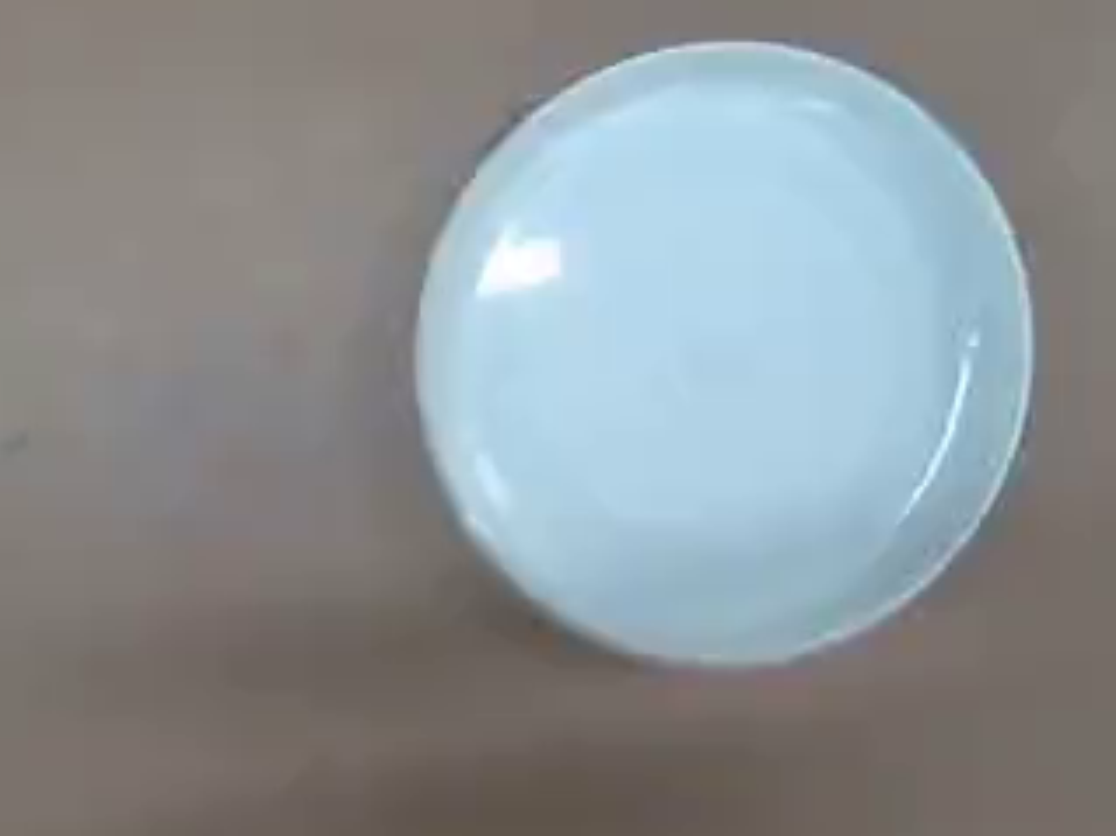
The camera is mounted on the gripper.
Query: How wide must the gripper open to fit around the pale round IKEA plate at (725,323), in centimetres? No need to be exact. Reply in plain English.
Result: To fit around the pale round IKEA plate at (725,323), the fingers should spread 19 cm.
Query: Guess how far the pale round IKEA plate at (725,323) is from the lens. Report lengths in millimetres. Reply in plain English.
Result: The pale round IKEA plate at (725,323) appears at a camera distance of 417 mm.
